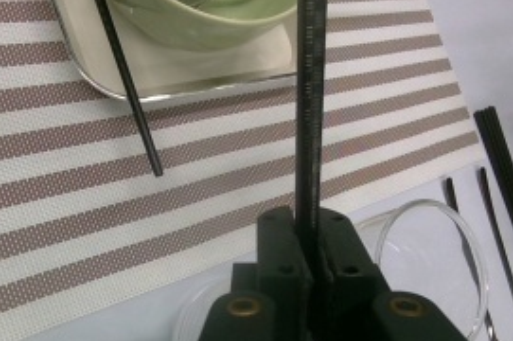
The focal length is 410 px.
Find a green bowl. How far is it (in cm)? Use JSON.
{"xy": [216, 25], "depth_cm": 18.3}
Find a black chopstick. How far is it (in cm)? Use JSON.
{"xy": [158, 169], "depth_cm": 20.2}
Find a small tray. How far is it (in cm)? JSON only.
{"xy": [175, 72], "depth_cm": 23.5}
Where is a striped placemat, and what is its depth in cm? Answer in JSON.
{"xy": [23, 228], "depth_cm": 19.2}
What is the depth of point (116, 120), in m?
0.220
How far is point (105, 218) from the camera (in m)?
0.208
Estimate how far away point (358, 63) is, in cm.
30.9
